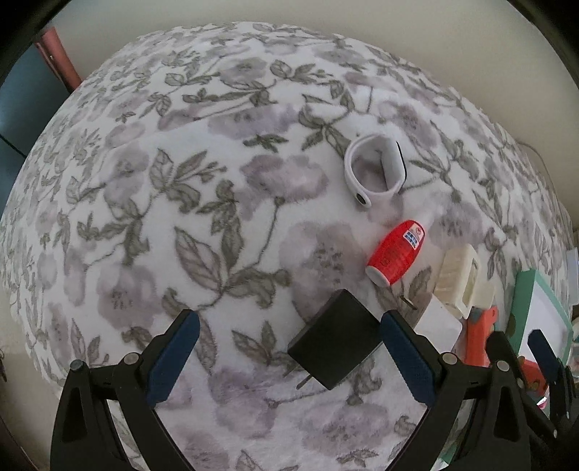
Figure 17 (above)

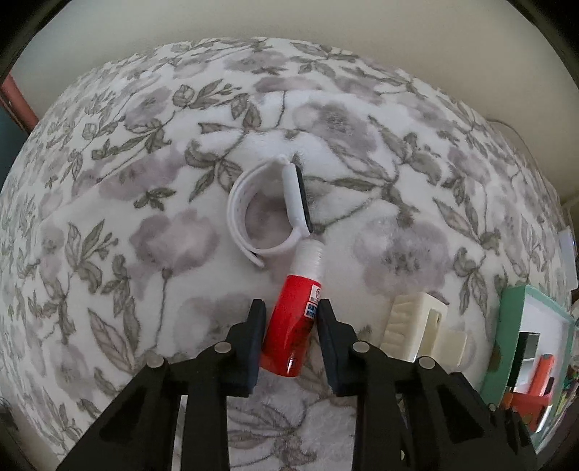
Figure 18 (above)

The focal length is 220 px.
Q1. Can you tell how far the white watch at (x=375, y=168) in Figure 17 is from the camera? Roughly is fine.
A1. 17 cm

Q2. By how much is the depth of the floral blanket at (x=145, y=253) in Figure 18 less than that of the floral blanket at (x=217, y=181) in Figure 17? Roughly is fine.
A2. 4 cm

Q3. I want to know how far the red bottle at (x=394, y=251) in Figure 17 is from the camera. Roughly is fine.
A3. 14 cm

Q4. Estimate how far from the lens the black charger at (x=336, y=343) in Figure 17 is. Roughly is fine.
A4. 12 cm

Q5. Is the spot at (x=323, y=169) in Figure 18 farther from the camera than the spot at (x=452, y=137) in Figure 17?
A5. nope

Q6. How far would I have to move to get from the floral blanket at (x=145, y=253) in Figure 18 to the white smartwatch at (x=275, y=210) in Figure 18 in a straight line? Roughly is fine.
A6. 10 cm

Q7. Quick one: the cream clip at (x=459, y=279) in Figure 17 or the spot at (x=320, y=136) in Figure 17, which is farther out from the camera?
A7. the spot at (x=320, y=136) in Figure 17

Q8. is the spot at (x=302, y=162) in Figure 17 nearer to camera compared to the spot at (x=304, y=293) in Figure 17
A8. nope

